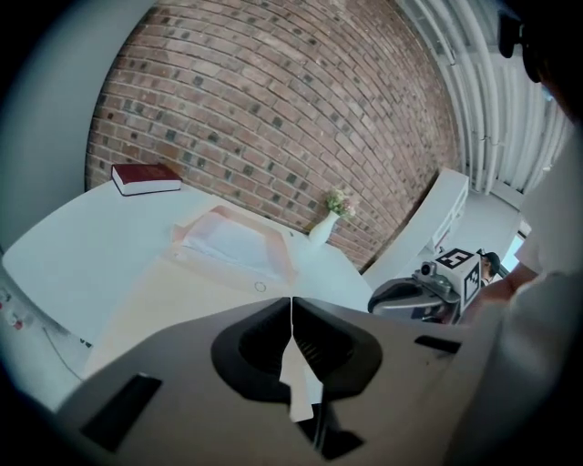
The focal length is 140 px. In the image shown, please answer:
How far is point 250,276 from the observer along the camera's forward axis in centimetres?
34.0

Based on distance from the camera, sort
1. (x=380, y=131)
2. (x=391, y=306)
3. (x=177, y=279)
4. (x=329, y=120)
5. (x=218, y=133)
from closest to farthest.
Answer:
(x=391, y=306) < (x=177, y=279) < (x=218, y=133) < (x=329, y=120) < (x=380, y=131)

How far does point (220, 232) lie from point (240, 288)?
204 millimetres

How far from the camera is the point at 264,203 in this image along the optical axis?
68.9cm

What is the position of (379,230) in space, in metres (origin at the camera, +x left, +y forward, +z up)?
(-0.781, 1.102, 0.012)

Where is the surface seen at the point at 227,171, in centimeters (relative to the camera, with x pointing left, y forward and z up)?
(28.1, 55.4, 26.9)

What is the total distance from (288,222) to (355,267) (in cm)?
93.6

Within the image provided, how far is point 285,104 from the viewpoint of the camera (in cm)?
46.2

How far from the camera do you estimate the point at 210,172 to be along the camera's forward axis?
53.5cm

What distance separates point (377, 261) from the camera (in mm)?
1225

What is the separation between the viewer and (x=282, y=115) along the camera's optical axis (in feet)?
1.596

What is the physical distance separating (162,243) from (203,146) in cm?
44.6

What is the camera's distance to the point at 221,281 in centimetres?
27.9

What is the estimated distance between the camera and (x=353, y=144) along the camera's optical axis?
25.05 inches

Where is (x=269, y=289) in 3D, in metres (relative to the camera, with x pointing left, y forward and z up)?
(0.055, 0.337, -0.148)

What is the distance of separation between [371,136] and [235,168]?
754 mm

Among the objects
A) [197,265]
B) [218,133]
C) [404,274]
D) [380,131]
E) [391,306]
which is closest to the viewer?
[391,306]

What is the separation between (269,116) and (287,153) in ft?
0.596

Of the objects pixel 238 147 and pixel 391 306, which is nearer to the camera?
pixel 391 306

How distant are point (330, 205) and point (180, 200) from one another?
0.683m

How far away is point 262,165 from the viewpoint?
586 mm

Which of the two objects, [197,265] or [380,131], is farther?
[380,131]

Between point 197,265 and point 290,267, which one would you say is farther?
point 290,267
